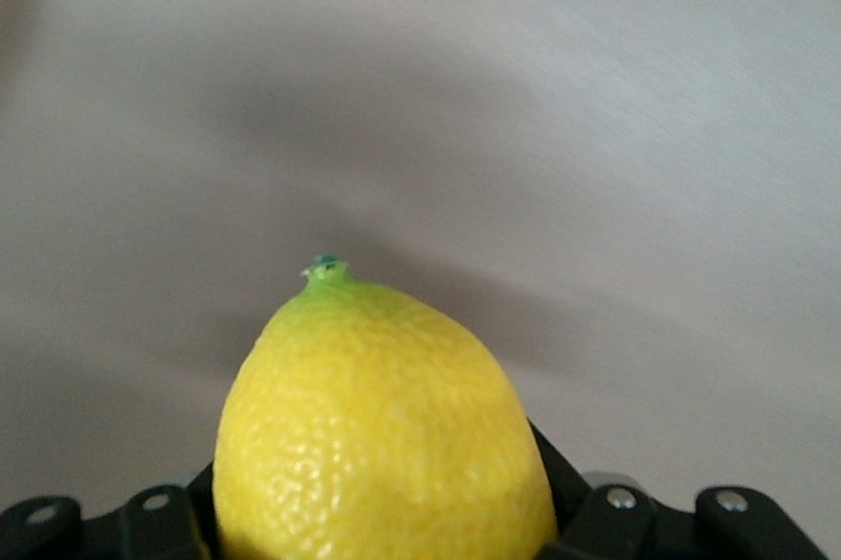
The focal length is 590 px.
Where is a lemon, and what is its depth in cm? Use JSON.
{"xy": [377, 453], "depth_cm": 9.5}
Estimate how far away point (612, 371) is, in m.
0.211
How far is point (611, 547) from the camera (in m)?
0.091
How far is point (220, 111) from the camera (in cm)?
20.4
